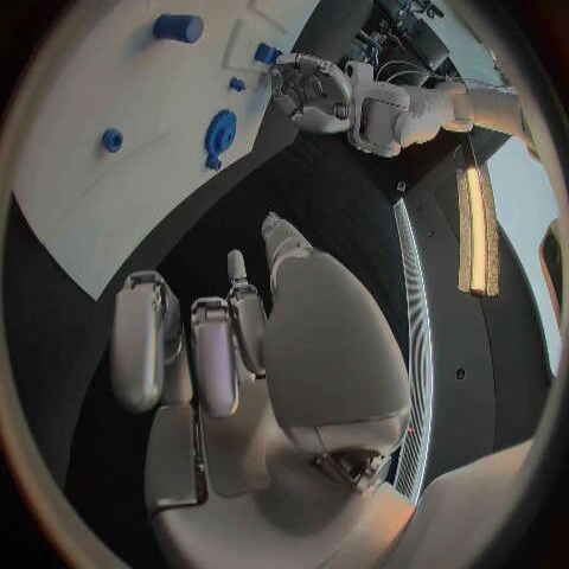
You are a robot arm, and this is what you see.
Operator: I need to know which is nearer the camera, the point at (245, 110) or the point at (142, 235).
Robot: point at (142, 235)
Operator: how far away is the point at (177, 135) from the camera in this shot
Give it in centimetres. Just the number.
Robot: 13.1
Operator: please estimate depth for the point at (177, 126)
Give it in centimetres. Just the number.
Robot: 12.2
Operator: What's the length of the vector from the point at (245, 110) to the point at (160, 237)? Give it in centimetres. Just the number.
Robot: 23.0
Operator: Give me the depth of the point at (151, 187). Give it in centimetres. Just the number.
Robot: 14.1
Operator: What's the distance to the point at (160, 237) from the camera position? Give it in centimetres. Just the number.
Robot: 22.1
